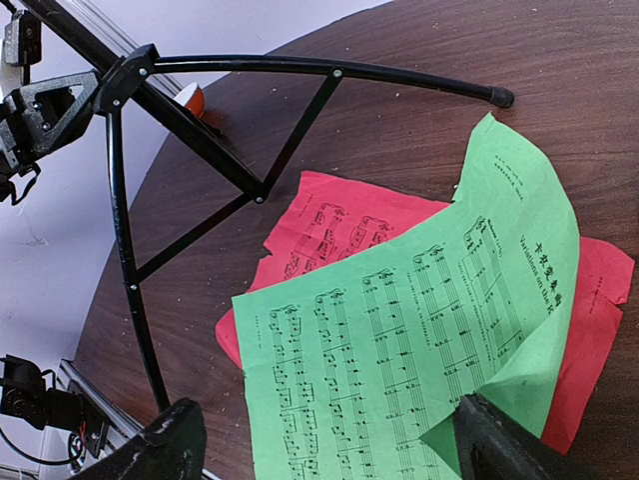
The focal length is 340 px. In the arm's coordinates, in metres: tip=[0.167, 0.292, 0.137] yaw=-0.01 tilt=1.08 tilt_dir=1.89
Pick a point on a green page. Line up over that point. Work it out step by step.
Green page: pixel (364, 349)
Going straight down, the gripper lands at: (434, 420)
Offset right in the image ≈ -0.046 m
Offset up in the image ≈ 0.056 m
Image right, in the arm's axes = (cos(yaw), sin(yaw)) = (cos(-0.01), sin(-0.01)) = (1.000, -0.010)
Image up, in the arm's axes = (-sin(yaw), cos(yaw)) = (0.010, 1.000)
Move = offset right × image right + offset up × image up = -0.046 × (1.000, -0.010) + 0.056 × (0.010, 1.000) = (-0.045, 0.056) m
Target = tip + move = (0.167, 0.292) + (-0.045, 0.056) = (0.122, 0.348) m
Distance to move = √((-0.045)² + 0.056²) = 0.072 m
Lined up before moving (within 0.02 m)? 0.072 ≥ 0.02, so no
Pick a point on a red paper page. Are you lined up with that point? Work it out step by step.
Red paper page: pixel (337, 217)
Going straight down, the gripper lands at: (434, 420)
Offset right in the image ≈ -0.061 m
Offset up in the image ≈ 0.175 m
Image right, in the arm's axes = (cos(yaw), sin(yaw)) = (cos(-0.01), sin(-0.01)) = (1.000, -0.010)
Image up, in the arm's axes = (-sin(yaw), cos(yaw)) = (0.010, 1.000)
Move = offset right × image right + offset up × image up = -0.061 × (1.000, -0.010) + 0.175 × (0.010, 1.000) = (-0.059, 0.176) m
Target = tip + move = (0.167, 0.292) + (-0.059, 0.176) = (0.108, 0.468) m
Distance to move = √((-0.059)² + 0.176²) = 0.186 m
Lined up (within 0.02 m)? 0.186 ≥ 0.02, so no
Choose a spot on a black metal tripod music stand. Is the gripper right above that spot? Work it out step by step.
Black metal tripod music stand: pixel (121, 75)
Going straight down, the gripper lands at: (434, 420)
Offset right in the image ≈ -0.128 m
Offset up in the image ≈ 0.212 m
Image right, in the arm's axes = (cos(yaw), sin(yaw)) = (cos(-0.01), sin(-0.01)) = (1.000, -0.010)
Image up, in the arm's axes = (-sin(yaw), cos(yaw)) = (0.010, 1.000)
Move = offset right × image right + offset up × image up = -0.128 × (1.000, -0.010) + 0.212 × (0.010, 1.000) = (-0.126, 0.213) m
Target = tip + move = (0.167, 0.292) + (-0.126, 0.213) = (0.041, 0.505) m
Distance to move = √((-0.126)² + 0.213²) = 0.247 m
Lined up (within 0.02 m)? 0.247 ≥ 0.02, so no
